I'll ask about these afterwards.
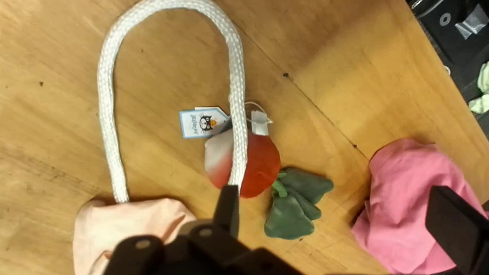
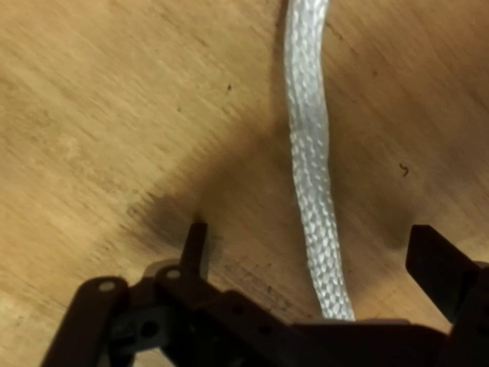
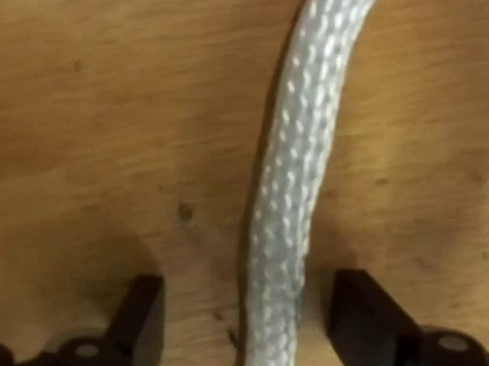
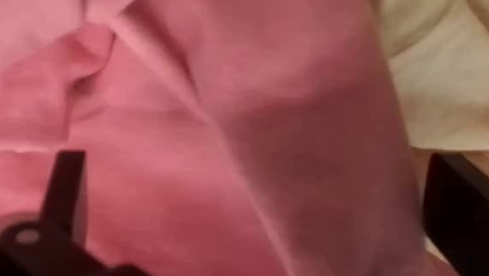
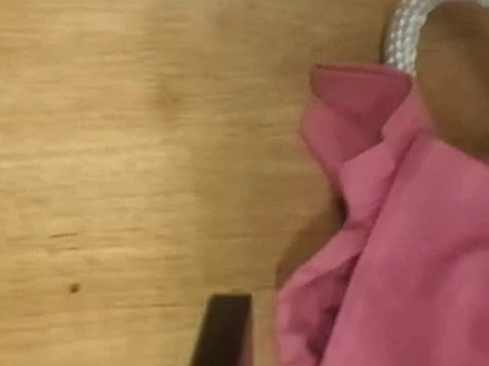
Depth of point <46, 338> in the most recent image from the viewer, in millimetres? 412
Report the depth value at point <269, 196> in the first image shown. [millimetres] 463
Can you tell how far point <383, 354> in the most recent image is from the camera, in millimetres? 369
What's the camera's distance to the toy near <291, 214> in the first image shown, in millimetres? 431
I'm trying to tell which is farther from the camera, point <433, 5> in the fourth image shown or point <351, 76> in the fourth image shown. point <433, 5> in the fourth image shown
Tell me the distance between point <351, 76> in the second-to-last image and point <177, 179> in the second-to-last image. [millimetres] 75
